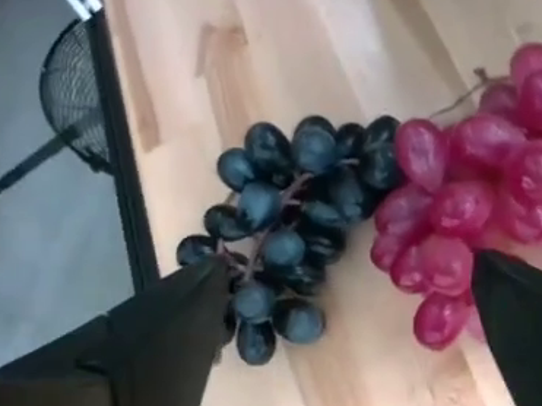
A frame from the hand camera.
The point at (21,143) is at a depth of 75.3 in.
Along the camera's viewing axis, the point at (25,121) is 75.8 in out.
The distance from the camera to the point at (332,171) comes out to 7.3 in.
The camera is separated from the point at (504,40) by 7.5 in.
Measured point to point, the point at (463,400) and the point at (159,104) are 9.1 in apart.
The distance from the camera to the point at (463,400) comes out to 7.0 in.
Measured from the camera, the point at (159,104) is 11.8 in away.
